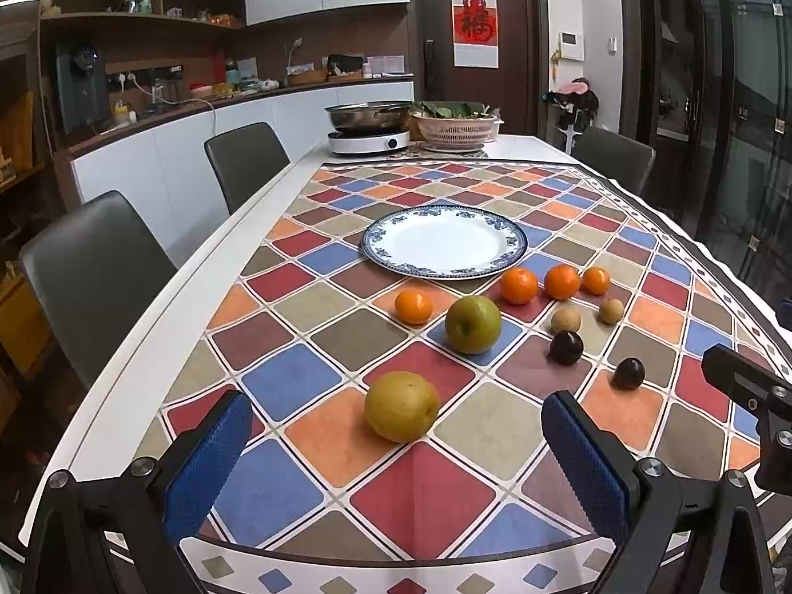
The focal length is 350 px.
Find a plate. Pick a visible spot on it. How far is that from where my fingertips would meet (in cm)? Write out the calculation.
Where the fingertips would meet: pixel (396, 384), depth ≈ 13.1 cm
Plate: pixel (430, 241), depth ≈ 46.7 cm
Forward = object depth − fingertip depth = 46.7 − 13.1 = 33.6 cm
Right of the fingertips ≈ 4.5 cm
Down from the fingertips ≈ -10.4 cm
Distance = √(forward² + right² + down²) = √(33.6² + 4.5² + (-10.4)²) = 35.5 cm
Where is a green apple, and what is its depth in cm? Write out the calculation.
Position in the image: (472, 321)
Edge pixels: (473, 295), (473, 354)
Apparent size = 354 − 295 = 59 px
True size ≈ 4.8 cm
Distance = focal length × true size / apparent size = 350 × 4.8 / 59 = 28.5 cm
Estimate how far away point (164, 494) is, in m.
0.055
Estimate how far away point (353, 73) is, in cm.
190.7
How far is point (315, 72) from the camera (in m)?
1.884
